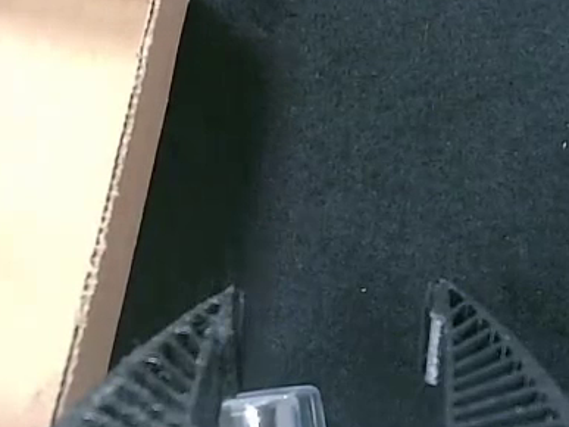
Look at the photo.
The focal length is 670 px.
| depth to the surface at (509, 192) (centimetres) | 19.4 |
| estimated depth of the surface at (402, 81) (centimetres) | 20.2 |
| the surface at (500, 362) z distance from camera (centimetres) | 10.7 |
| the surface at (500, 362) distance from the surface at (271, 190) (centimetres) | 9.6 |
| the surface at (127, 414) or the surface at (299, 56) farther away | surface at (299, 56) |
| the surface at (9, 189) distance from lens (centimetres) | 18.3 |
